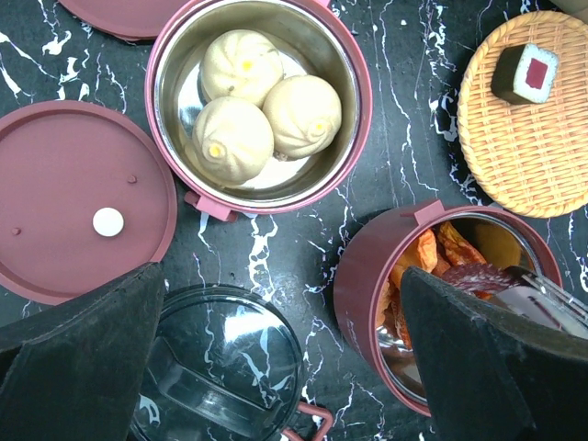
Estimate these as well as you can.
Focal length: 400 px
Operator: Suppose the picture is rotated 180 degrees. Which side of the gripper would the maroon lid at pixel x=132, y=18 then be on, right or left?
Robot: right
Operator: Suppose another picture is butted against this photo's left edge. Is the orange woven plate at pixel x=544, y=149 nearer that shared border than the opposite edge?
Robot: no
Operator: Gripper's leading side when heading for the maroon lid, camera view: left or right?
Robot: left
